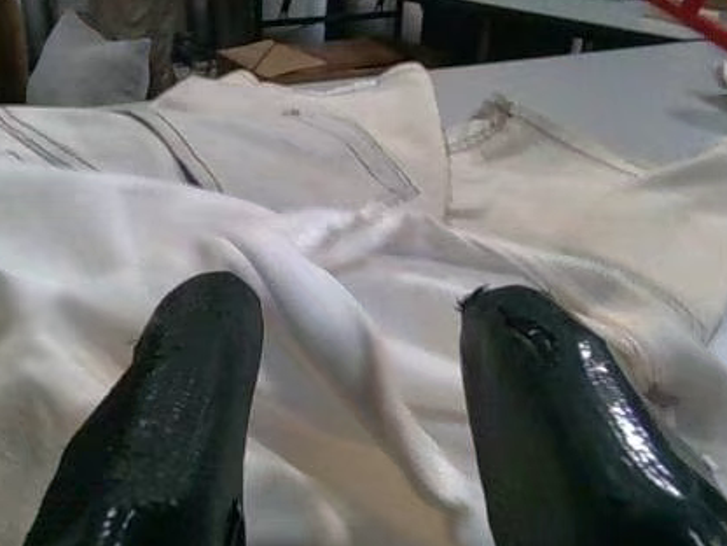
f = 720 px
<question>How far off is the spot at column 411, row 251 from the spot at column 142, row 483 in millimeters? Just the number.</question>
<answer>194</answer>
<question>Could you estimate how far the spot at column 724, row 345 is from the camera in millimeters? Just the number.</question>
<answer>346</answer>
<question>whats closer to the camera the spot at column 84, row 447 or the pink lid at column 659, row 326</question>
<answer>Not in the image</answer>
